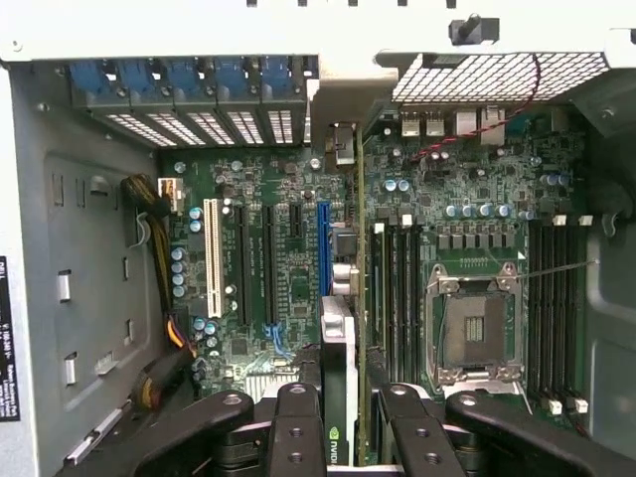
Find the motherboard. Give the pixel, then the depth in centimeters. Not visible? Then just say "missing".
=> [289, 190], 29.3 centimeters
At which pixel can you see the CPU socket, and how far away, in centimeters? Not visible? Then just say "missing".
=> [476, 333], 30.4 centimeters
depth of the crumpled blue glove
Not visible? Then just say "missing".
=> missing
